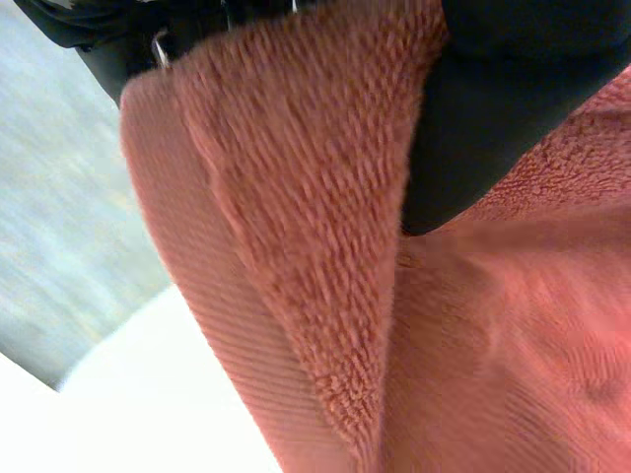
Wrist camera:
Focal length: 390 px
**Question:** Would you say point (41, 325) sits under 320 mm away from the camera?
**Answer:** Nope.

**Question:** Distance of point (39, 122) from camera < 330 mm?
**Answer:** Nope.

**Question:** Tell me the distance from the viewpoint to point (28, 292). Reply in plain English.
**Answer:** Point (28, 292) is at a depth of 526 mm.

**Question:** Estimate how far from the lens point (78, 384) is. Reply in plain English.
**Answer:** The depth of point (78, 384) is 476 mm.

**Question:** If you stretched a string from point (132, 324) straight to point (41, 325), how long would it be? Reply in plain English.
**Answer:** A string stretched from point (132, 324) to point (41, 325) would measure 131 mm.

**Question:** How far does point (96, 322) sit from point (78, 384)? Reply in plain English.
**Answer:** Between point (78, 384) and point (96, 322), the distance is 114 mm.

